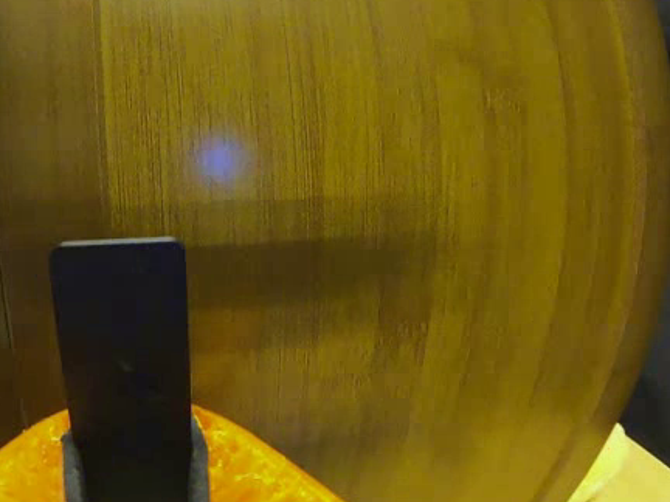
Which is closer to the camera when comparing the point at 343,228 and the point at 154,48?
the point at 154,48

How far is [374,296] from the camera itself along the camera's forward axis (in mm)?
158

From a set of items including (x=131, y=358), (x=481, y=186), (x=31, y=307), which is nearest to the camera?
(x=131, y=358)

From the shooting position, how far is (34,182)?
118 millimetres

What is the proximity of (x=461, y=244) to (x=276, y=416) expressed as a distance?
0.285 feet

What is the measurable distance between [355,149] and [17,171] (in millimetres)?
98

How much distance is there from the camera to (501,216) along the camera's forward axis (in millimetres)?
165

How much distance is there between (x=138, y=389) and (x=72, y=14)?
0.379 feet

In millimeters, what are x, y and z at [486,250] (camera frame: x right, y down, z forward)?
(52, 1, 166)

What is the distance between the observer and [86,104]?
118mm

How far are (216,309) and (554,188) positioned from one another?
0.414 feet

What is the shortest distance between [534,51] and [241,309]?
0.139 meters

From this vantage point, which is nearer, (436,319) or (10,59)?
(10,59)

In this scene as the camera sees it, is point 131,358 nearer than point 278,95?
Yes

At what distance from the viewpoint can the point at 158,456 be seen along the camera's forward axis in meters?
0.104

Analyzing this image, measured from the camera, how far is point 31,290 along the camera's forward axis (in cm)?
12.6

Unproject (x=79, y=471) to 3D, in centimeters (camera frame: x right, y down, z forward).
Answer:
(-5.0, 5.8, 9.0)

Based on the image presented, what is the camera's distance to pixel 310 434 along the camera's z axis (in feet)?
0.550

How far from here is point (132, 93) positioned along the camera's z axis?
122mm

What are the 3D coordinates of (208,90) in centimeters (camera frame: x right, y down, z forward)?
(-3.3, -5.0, 12.8)

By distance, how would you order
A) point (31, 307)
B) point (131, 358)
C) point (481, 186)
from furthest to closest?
point (481, 186) → point (31, 307) → point (131, 358)

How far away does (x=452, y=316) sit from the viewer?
168 mm

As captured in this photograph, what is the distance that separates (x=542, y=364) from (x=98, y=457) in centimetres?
16.5
